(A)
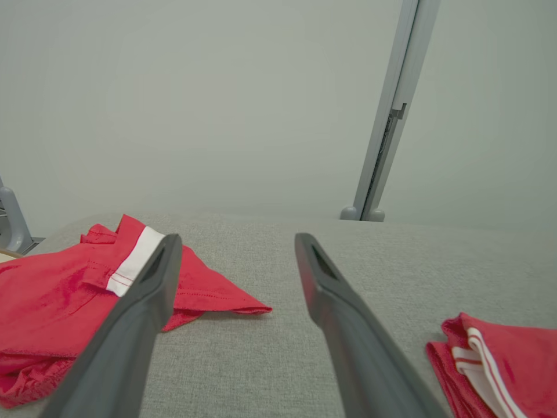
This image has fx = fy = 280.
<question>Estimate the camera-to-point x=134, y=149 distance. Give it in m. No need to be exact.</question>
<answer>0.68 m.</answer>
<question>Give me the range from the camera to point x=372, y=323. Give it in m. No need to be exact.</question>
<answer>0.07 m.</answer>
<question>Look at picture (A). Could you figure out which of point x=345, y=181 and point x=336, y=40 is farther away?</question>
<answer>Point x=345, y=181.</answer>
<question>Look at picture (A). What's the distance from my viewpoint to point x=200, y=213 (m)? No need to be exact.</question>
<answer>0.43 m.</answer>
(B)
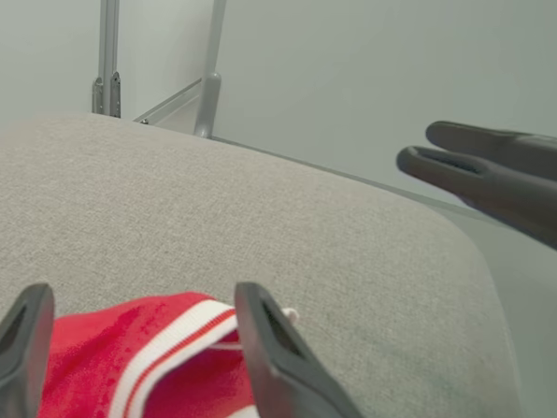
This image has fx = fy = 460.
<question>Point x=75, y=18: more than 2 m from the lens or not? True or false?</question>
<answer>False.</answer>
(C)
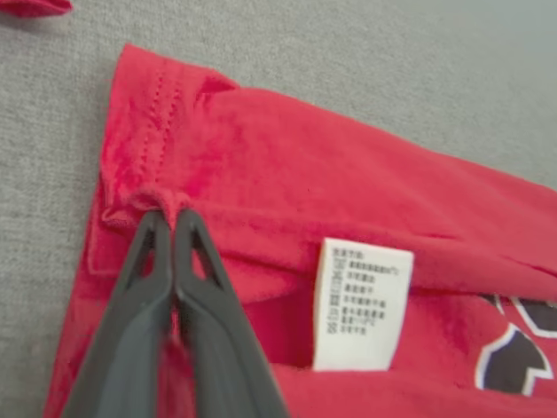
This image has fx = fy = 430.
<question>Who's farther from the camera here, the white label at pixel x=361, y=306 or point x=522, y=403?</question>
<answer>Point x=522, y=403.</answer>
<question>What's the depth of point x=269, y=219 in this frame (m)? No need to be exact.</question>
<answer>0.12 m.</answer>
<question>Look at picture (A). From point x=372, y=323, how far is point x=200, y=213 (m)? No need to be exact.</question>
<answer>0.39 m.</answer>
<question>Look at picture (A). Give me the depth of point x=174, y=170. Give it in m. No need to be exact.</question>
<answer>0.71 m.</answer>
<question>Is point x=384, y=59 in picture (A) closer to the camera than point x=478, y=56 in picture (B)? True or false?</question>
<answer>True.</answer>
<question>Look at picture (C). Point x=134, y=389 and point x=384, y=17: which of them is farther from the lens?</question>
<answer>Point x=384, y=17.</answer>
